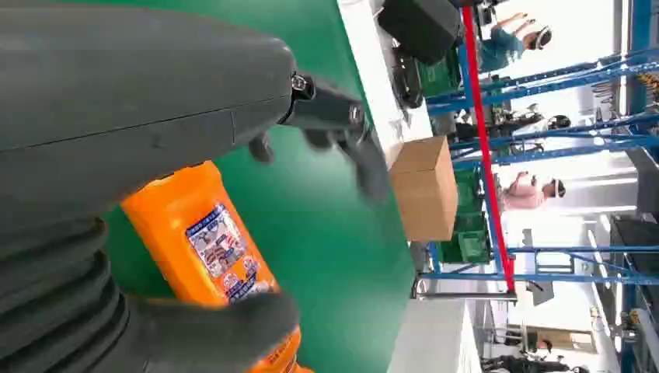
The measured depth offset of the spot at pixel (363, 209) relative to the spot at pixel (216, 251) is 39.5 centimetres.
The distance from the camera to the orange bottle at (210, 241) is 28.6 centimetres.
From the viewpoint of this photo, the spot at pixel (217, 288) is 28.6 centimetres away.
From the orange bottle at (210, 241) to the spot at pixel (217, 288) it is 4.1 centimetres.
